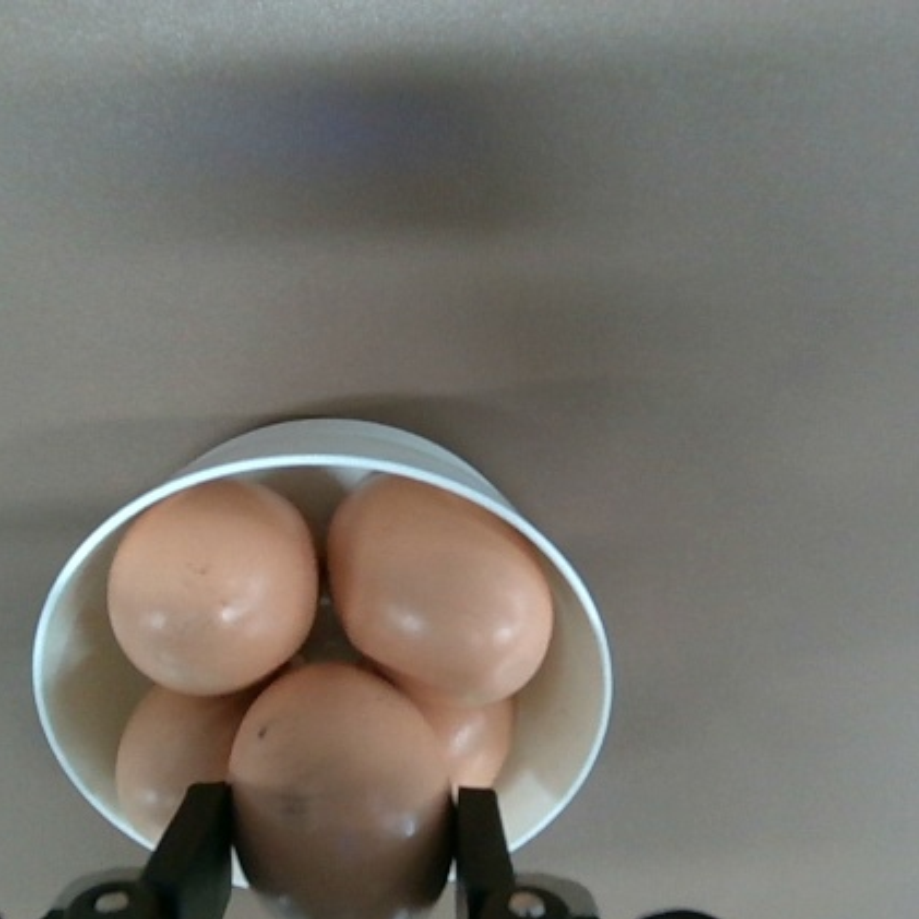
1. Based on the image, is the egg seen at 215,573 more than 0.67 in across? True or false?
True.
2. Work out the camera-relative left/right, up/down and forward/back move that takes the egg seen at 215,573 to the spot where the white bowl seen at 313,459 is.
Right by 0.7 in, up by 0.9 in, forward by 0.2 in.
